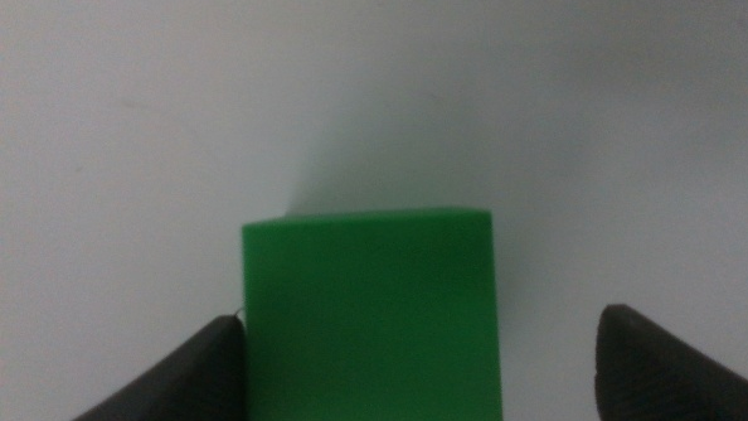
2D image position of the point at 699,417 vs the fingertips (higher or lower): lower
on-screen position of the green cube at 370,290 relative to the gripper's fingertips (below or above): above
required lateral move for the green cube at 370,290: left
